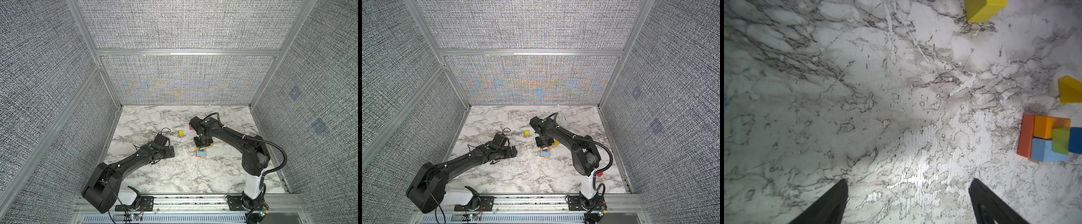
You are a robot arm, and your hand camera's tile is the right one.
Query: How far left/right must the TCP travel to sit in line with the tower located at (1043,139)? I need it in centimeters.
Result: Right 18.7 cm.
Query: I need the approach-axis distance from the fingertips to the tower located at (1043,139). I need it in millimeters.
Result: 75 mm.
